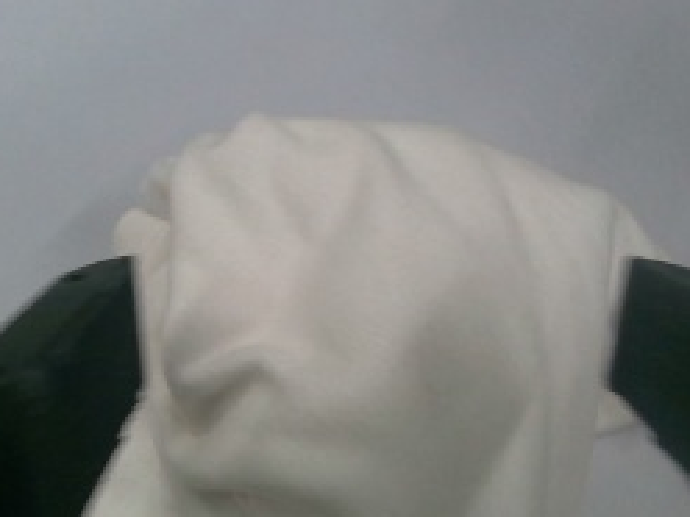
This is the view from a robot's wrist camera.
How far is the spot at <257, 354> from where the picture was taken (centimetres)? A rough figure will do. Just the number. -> 11
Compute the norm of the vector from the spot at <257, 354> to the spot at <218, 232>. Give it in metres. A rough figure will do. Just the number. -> 0.03
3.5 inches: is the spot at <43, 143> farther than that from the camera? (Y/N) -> Y
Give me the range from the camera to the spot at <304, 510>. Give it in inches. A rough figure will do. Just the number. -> 4
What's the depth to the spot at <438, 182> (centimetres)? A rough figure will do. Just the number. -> 14
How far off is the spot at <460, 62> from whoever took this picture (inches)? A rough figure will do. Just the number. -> 10
